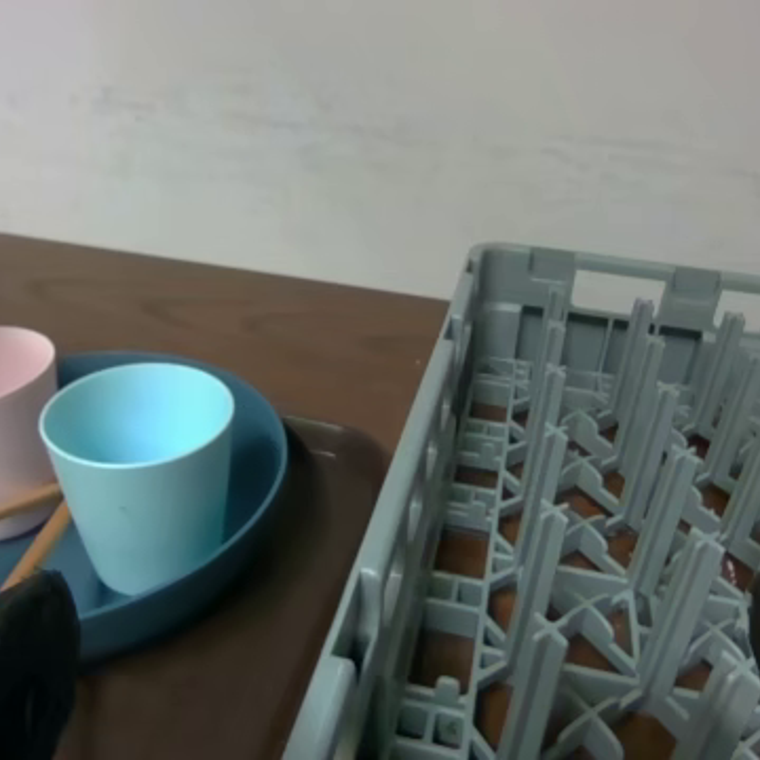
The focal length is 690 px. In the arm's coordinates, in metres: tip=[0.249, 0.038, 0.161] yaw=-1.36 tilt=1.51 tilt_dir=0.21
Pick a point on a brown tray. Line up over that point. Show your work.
Brown tray: pixel (197, 697)
Going straight down, the gripper lands: below the image
Error right in the image ≈ -0.073 m
Error up in the image ≈ 0.110 m
Image right, in the arm's axes = (cos(yaw), sin(yaw)) = (cos(-1.36), sin(-1.36)) = (0.209, -0.978)
Image up, in the arm's axes = (-sin(yaw), cos(yaw)) = (0.978, 0.209)
Move = error right × image right + error up × image up = -0.073 × (0.209, -0.978) + 0.110 × (0.978, 0.209) = (0.092, 0.094) m
New position = tip + move = (0.249, 0.038) + (0.092, 0.094) = (0.341, 0.132) m
Distance to move = √(0.092² + 0.094²) = 0.132 m
Already lined up (within 0.02 m)? 0.132 ≥ 0.02, so no
